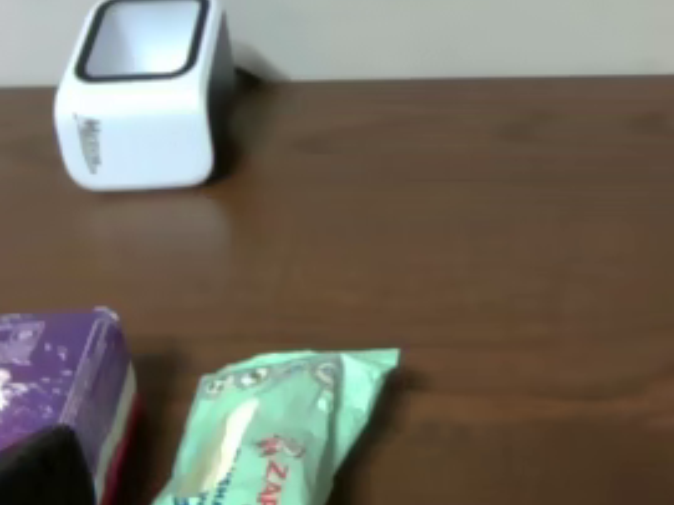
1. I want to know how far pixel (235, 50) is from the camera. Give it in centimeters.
Around 61.3 cm
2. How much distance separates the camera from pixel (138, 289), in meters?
Around 0.425 m
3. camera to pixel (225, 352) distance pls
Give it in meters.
Around 0.376 m
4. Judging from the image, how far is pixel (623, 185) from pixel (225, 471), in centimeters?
Around 28.7 cm
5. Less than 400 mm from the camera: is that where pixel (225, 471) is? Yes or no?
Yes
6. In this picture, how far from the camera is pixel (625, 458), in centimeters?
Around 29.2 cm
